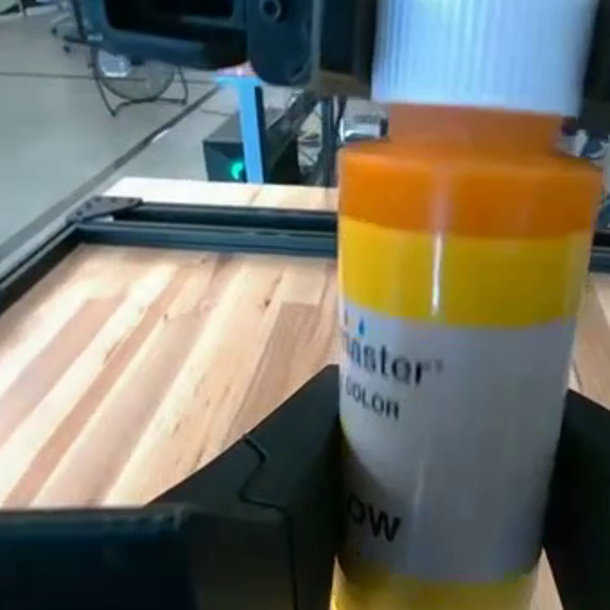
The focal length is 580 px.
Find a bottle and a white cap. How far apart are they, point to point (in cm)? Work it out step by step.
Bottle: at (467, 219), depth ≈ 6.7 cm
White cap: at (483, 31), depth ≈ 6.6 cm
Offset across the image ≈ 2.1 cm
Depth offset = 6.7 - 6.6 = 0.1 cm
Distance = √(offset across the image² + depth offset²) = √(2.1² + 0.1²) = 2.1 cm
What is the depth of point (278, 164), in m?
2.078
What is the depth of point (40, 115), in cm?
385.4
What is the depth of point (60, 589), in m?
0.035
